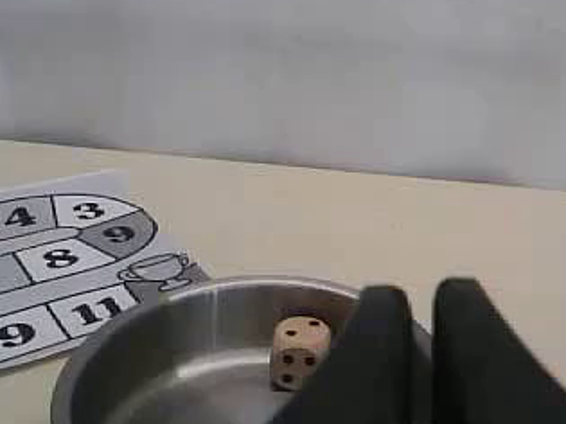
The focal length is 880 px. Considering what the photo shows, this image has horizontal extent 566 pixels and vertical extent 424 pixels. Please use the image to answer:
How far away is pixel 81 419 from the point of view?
0.41m

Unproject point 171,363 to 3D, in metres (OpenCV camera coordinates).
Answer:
(-0.057, 0.079, 0.482)

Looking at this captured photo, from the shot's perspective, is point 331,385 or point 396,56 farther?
point 396,56

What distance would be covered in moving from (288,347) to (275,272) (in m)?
0.13

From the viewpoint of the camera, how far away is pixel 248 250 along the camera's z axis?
2.010ft

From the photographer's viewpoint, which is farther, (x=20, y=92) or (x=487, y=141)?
(x=20, y=92)

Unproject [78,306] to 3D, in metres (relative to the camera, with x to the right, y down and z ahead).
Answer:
(-0.120, 0.055, 0.552)

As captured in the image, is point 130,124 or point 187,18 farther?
point 130,124

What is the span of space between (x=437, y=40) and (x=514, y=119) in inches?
3.57

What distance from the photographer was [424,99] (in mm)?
695

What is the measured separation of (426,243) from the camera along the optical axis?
2.044 ft

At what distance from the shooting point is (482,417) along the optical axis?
3.17 inches

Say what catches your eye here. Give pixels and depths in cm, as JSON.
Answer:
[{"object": "steel bowl", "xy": [85, 378], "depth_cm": 42.8}, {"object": "small tan die", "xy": [300, 353], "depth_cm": 46.3}]

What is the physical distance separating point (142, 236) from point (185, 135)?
0.15m

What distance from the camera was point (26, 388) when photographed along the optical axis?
1.587 feet

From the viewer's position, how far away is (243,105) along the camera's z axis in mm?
728

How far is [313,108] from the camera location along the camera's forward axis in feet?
2.35

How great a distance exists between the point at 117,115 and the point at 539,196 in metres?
0.35
